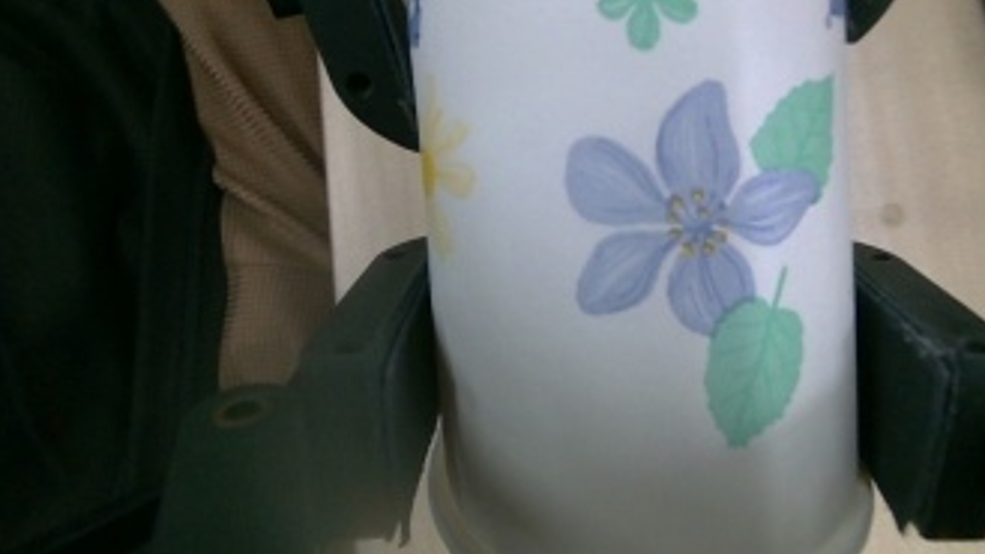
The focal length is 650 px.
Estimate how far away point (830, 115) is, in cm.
6.1
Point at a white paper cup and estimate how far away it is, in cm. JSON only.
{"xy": [624, 7], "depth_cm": 5.4}
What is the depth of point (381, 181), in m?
0.18
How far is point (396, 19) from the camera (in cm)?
7.4
